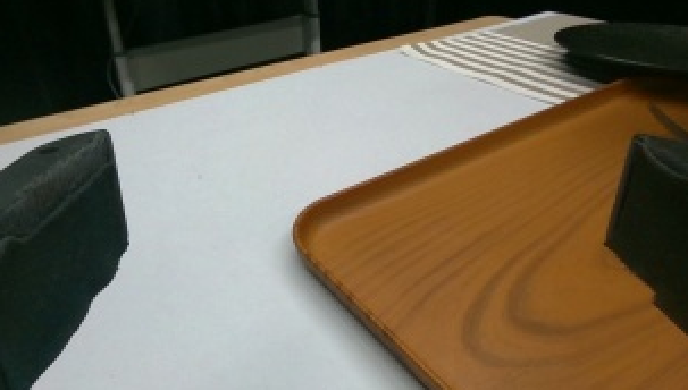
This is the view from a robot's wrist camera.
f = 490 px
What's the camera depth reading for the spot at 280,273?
Roughly 24.9 cm from the viewpoint.
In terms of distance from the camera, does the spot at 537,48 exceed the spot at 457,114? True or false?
true
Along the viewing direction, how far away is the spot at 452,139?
Depth: 37.5 cm.
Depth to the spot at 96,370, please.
That's 19.9 cm.
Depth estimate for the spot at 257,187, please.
About 32.1 cm.
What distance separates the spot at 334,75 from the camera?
I'd estimate 50.8 cm.
